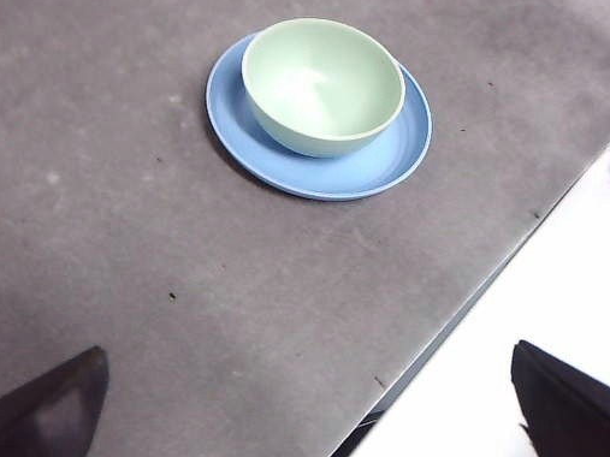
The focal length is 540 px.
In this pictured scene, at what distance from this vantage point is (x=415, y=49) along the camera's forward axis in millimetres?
580

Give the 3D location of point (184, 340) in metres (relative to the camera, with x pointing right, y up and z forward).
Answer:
(-0.082, -0.077, 0.374)

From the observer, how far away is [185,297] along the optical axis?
390 millimetres

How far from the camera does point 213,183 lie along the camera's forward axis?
446 millimetres

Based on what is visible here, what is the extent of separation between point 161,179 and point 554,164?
36.4 cm

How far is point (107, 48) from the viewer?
1.661 feet

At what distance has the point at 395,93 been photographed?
46.9 centimetres

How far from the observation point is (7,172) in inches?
16.57

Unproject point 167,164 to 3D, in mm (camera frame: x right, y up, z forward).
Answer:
(-112, 53, 448)

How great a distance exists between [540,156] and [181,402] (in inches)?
15.57

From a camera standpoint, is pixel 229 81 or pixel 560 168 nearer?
pixel 229 81

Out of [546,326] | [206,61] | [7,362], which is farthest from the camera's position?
[206,61]

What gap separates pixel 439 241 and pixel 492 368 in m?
0.110

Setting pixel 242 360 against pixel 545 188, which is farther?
pixel 545 188

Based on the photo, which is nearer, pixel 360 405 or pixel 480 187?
pixel 360 405

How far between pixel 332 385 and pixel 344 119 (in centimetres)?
24.0

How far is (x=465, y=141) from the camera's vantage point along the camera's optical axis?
1.707 feet

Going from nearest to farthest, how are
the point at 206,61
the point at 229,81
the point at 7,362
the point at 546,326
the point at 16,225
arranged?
the point at 7,362 < the point at 16,225 < the point at 546,326 < the point at 229,81 < the point at 206,61

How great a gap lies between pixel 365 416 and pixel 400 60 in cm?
36.7

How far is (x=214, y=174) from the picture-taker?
0.450 metres

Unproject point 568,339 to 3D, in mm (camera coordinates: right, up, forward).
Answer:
(204, -86, 423)

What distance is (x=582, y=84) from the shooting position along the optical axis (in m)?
0.594

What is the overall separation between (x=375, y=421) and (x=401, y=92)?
10.47 inches
